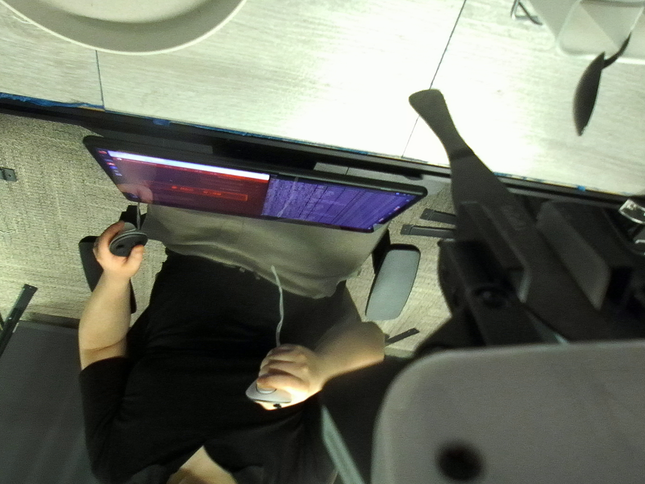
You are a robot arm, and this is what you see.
<question>Give the depth of pixel (394, 273) relative to the camera.</question>
<answer>Pixel (394, 273) sits about 100.5 centimetres away.</answer>
<question>Give the depth of pixel (495, 448) relative to the camera.</question>
<answer>Pixel (495, 448) sits about 7.0 centimetres away.</answer>
<question>Give the depth of pixel (52, 39) relative to the camera.</question>
<answer>Pixel (52, 39) sits about 41.9 centimetres away.</answer>
<question>Give the depth of pixel (258, 338) relative to the camera.</question>
<answer>Pixel (258, 338) sits about 99.0 centimetres away.</answer>
<question>Give the depth of pixel (92, 248) relative to the camera.</question>
<answer>Pixel (92, 248) sits about 92.4 centimetres away.</answer>
<question>Give the depth of pixel (93, 421) relative to the camera.</question>
<answer>Pixel (93, 421) sits about 97.0 centimetres away.</answer>
